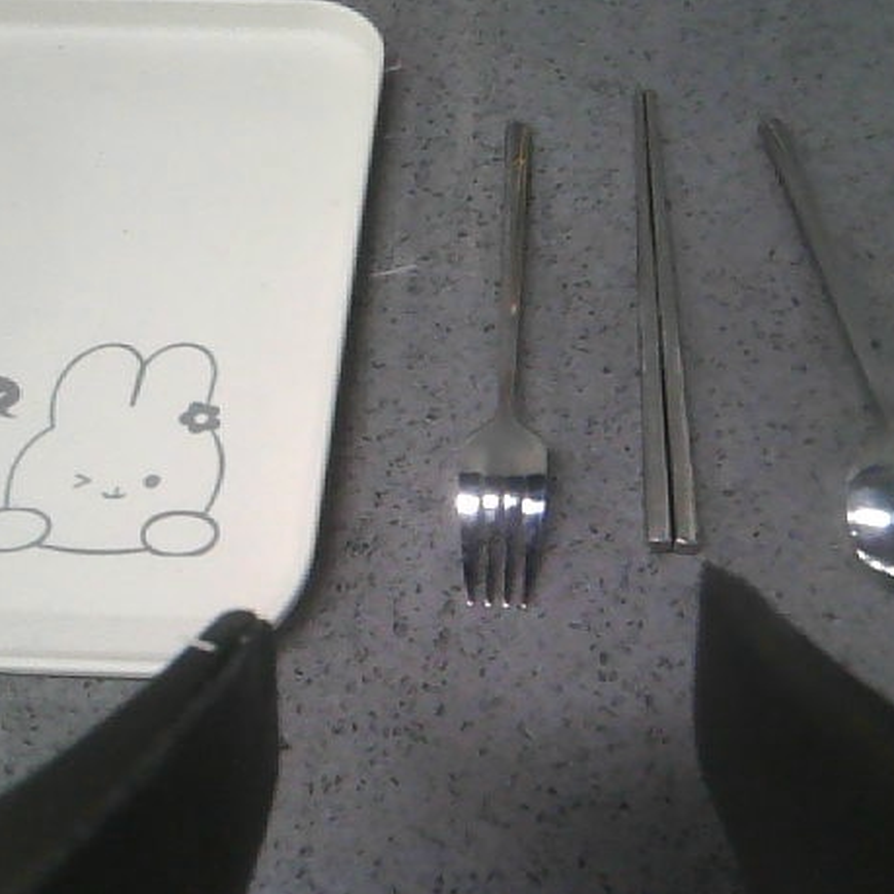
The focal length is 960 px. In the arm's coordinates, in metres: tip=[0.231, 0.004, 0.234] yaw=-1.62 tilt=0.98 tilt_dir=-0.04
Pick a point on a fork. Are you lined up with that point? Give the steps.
Fork: pixel (503, 462)
Spot straight below the gripper: (509, 871)
Gap right in the picture ≈ 0.002 m
Gap up in the picture ≈ 0.103 m
Picture right, in the arm's axes = (cos(yaw), sin(yaw)) = (cos(-1.62), sin(-1.62)) = (-0.049, -0.999)
Picture up, in the arm's axes = (-sin(yaw), cos(yaw)) = (0.999, -0.049)
Move = gap right × picture right + gap up × picture up = 0.002 × (-0.049, -0.999) + 0.103 × (0.999, -0.049) = (0.103, -0.007) m
Goal = tip + move = (0.231, 0.004) + (0.103, -0.007) = (0.334, -0.003) m
Length of the move = √(0.103² + (-0.007)²) = 0.103 m
Lined up (within 0.02 m)? 0.103 ≥ 0.02, so no
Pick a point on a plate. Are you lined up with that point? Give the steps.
Plate: pixel (110, 187)
Spot straight below the gripper: (509, 871)
Gap right in the picture ≈ -0.131 m
Gap up in the picture ≈ 0.218 m
Picture right, in the arm's axes = (cos(yaw), sin(yaw)) = (cos(-1.62), sin(-1.62)) = (-0.049, -0.999)
Picture up, in the arm's axes = (-sin(yaw), cos(yaw)) = (0.999, -0.049)
Move = gap right × picture right + gap up × picture up = -0.131 × (-0.049, -0.999) + 0.218 × (0.999, -0.049) = (0.224, 0.120) m
Goal = tip + move = (0.231, 0.004) + (0.224, 0.120) = (0.455, 0.124) m
Length of the move = √(0.224² + 0.120²) = 0.254 m
Lined up (within 0.02 m)? 0.254 ≥ 0.02, so no
